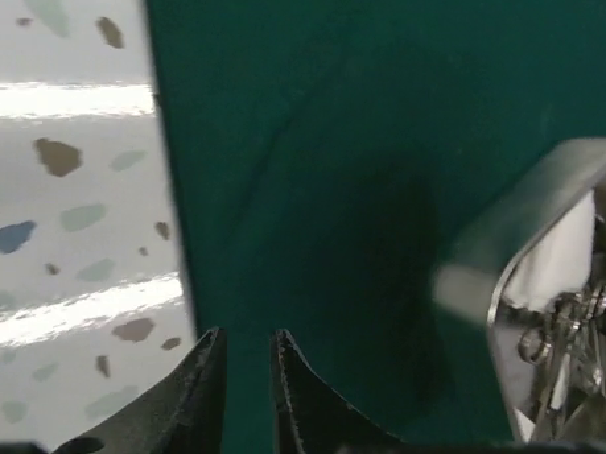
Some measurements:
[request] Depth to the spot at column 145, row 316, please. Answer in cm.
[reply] 24.7
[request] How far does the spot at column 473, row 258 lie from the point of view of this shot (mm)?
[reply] 238
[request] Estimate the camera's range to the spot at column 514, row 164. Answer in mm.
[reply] 458
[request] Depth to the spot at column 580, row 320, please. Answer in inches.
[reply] 13.5
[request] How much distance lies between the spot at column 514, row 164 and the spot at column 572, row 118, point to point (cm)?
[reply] 11.8
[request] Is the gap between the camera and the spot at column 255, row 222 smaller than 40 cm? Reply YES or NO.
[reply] YES
